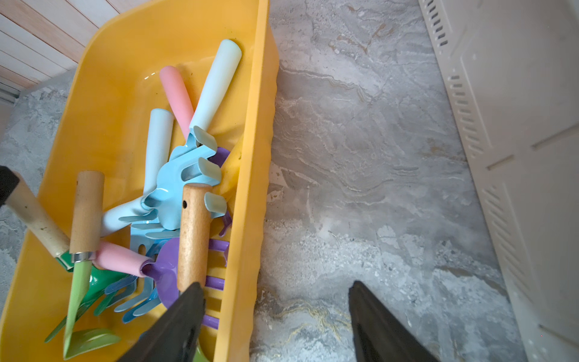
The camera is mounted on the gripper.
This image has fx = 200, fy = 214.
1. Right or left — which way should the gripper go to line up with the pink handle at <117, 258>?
left
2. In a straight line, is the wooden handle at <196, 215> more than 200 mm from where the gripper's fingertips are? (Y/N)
N.
